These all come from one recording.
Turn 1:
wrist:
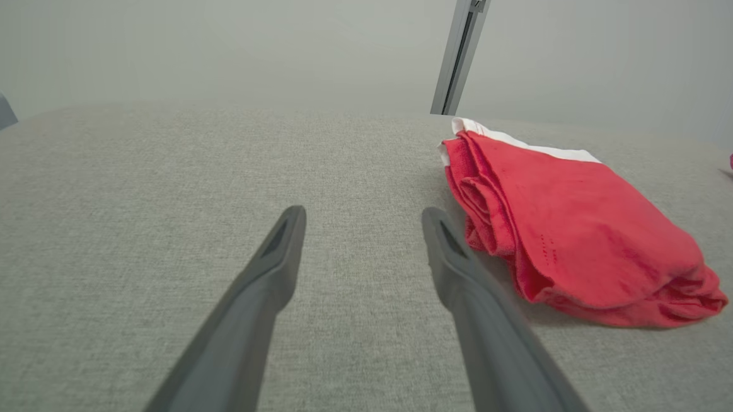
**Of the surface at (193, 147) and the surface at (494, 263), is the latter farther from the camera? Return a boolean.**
False

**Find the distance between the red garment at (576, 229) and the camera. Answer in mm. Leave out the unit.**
172

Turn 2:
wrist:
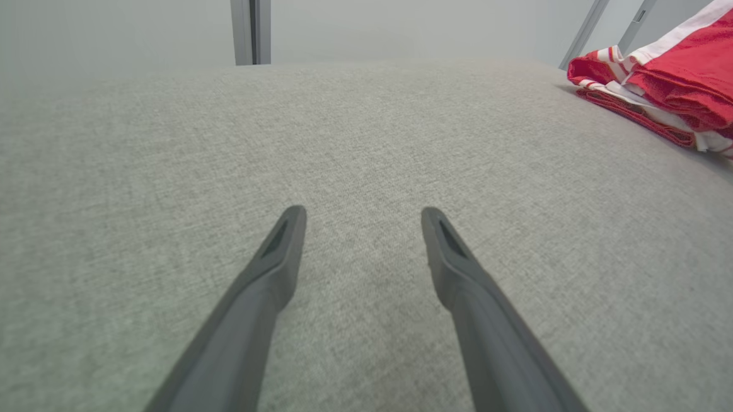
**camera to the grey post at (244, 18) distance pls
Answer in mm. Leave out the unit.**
503

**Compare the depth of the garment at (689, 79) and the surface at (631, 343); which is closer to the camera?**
surface at (631, 343)

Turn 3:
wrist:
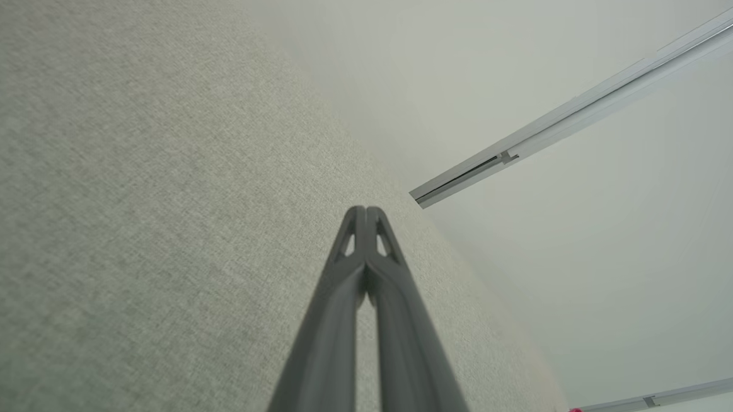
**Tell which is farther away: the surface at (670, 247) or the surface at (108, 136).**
surface at (670, 247)

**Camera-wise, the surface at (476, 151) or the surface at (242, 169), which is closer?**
surface at (242, 169)

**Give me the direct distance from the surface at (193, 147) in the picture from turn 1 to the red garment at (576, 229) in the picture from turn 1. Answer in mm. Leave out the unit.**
308

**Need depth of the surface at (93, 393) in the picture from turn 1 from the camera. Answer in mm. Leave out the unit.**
131

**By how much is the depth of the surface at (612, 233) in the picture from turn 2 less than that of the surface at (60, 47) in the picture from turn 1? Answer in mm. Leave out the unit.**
426

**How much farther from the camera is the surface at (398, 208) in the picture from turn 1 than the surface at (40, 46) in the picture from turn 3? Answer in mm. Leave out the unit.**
91

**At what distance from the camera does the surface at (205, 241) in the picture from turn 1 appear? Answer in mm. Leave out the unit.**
196

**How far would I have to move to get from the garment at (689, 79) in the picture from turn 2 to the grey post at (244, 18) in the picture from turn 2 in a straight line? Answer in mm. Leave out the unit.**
590

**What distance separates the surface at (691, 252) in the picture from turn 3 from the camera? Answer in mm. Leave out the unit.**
714

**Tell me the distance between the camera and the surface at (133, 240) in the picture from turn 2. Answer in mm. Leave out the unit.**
111

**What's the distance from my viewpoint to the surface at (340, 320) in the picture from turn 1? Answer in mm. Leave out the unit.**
164

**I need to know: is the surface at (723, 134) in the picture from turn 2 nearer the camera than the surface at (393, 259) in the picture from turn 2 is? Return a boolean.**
False

